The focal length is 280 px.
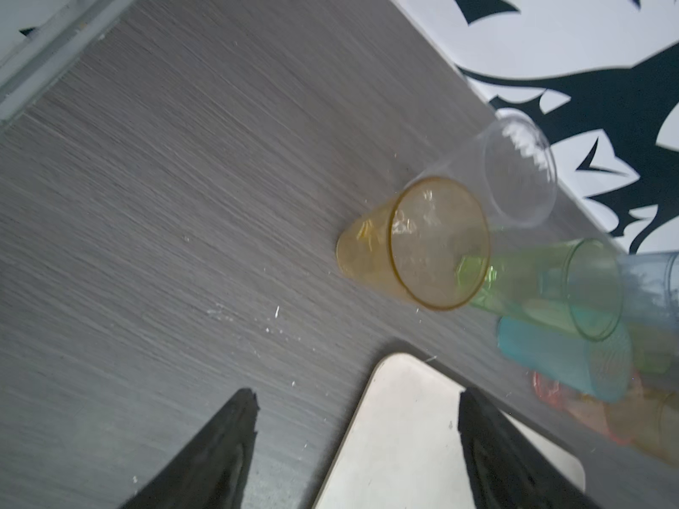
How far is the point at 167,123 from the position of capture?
0.847 feet

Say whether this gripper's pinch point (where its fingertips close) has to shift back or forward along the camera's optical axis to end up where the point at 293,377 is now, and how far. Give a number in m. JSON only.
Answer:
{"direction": "forward", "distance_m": 0.185}

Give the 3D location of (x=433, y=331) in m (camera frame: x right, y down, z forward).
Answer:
(0.113, 0.086, 0.338)

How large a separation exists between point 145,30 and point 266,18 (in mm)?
113

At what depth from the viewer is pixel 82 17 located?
0.266m

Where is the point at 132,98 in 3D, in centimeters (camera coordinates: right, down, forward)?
(-17.8, -12.7, 25.0)

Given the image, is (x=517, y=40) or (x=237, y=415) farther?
(x=517, y=40)

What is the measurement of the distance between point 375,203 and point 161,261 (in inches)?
8.45

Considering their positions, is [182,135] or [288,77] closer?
[182,135]

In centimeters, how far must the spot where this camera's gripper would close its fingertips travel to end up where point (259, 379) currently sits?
20.1

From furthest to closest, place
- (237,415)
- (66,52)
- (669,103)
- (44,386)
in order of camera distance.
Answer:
1. (669,103)
2. (66,52)
3. (44,386)
4. (237,415)

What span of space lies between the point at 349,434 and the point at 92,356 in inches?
9.10

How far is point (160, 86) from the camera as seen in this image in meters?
0.258

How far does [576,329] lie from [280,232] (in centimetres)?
27.3

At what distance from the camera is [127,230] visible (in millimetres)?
244

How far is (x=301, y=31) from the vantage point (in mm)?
305

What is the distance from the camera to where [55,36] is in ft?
0.873

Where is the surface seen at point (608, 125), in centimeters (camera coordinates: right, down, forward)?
(35.8, -16.1, 35.6)

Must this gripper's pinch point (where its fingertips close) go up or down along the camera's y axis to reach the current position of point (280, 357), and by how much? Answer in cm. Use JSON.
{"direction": "down", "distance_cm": 4.4}

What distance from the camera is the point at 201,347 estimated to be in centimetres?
25.7

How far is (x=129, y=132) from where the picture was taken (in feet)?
0.815

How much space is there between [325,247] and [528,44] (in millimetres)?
338

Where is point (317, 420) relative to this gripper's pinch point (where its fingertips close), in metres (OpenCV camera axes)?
(-0.026, 0.105, 0.190)

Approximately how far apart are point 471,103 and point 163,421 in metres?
0.475

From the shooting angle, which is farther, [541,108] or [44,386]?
[541,108]

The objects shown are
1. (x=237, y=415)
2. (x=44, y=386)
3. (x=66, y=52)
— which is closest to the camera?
(x=237, y=415)

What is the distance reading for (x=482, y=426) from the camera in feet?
0.275
